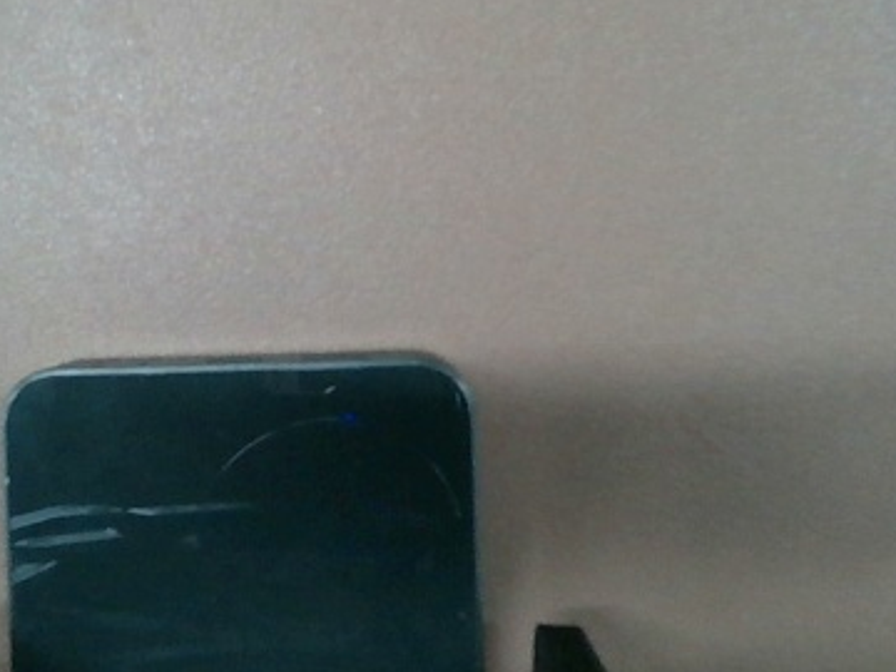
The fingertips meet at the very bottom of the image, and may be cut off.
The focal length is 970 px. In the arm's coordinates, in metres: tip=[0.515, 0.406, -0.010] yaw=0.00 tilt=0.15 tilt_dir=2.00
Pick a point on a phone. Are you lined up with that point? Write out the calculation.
Phone: pixel (245, 620)
Spot straight below the gripper: (259, 648)
Offset right in the picture ≈ 0.000 m
Offset up in the picture ≈ 0.010 m
Picture right, in the arm's axes = (cos(yaw), sin(yaw)) = (cos(0.00), sin(0.00)) = (1.000, 0.000)
Picture up, in the arm's axes = (-sin(yaw), cos(yaw)) = (0.000, 1.000)
Move = offset right * picture right + offset up * picture up = 0.000 * (1.000, 0.000) + 0.010 * (0.000, 1.000) = (0.000, 0.010) m
New position = tip + move = (0.515, 0.406) + (0.000, 0.010) = (0.515, 0.416) m
Length of the move = sqrt(0.000^2 + 0.010^2) = 0.010 m
Lined up (within 0.02 m)? 0.010 < 0.02, so yes
